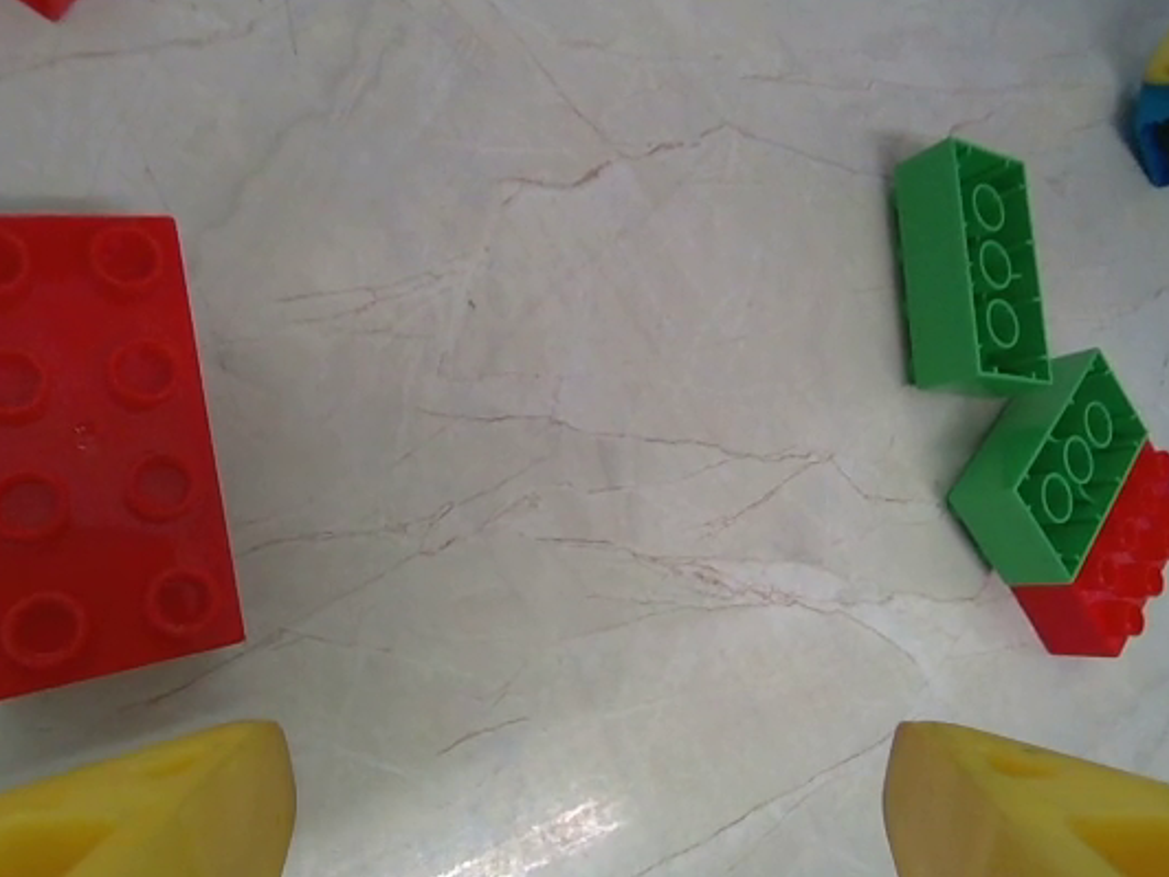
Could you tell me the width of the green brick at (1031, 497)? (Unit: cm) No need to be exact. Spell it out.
Four centimetres
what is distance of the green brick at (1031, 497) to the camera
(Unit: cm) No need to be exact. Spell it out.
Twenty-two centimetres
